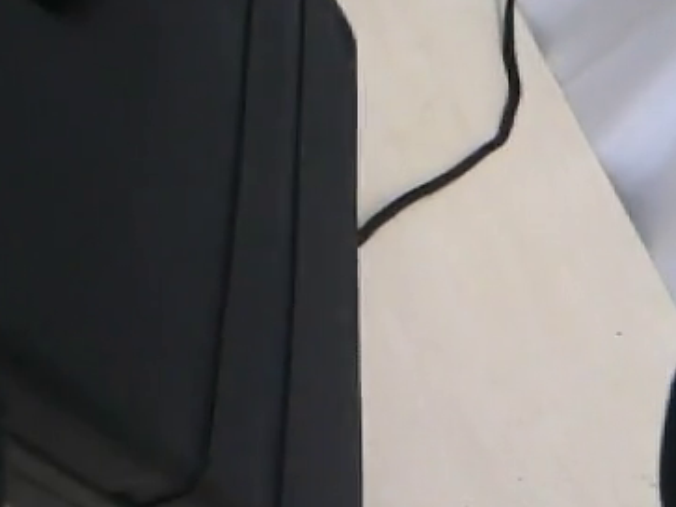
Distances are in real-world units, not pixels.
distance between the spot at 628,209 and the spot at 552,301: 12.4 cm
more distant of the spot at 457,233 / the spot at 660,343: the spot at 660,343
lens-to-spot at 669,287 distance: 63.5 cm
